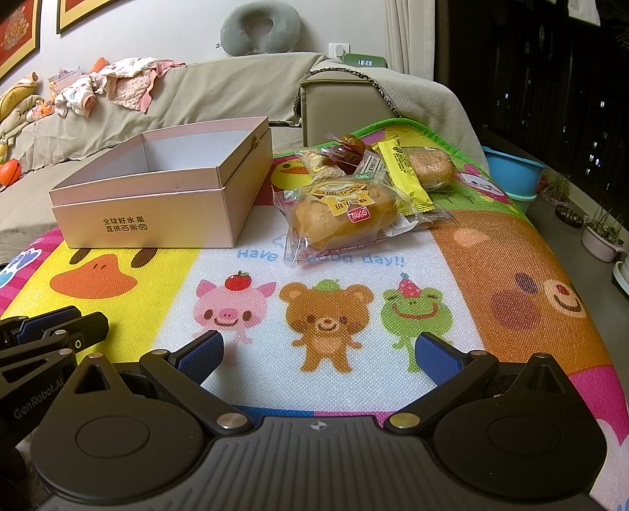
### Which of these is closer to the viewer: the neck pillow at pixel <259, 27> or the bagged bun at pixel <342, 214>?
Looks like the bagged bun.

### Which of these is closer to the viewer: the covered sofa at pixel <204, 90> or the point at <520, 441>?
Looks like the point at <520, 441>.

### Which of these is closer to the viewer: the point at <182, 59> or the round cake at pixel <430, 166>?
Looks like the round cake at pixel <430, 166>.

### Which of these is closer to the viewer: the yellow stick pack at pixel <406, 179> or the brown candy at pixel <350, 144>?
Looks like the yellow stick pack.

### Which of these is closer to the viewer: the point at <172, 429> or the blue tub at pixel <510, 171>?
Looks like the point at <172, 429>.

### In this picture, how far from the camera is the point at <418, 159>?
Depth: 29.8 centimeters.

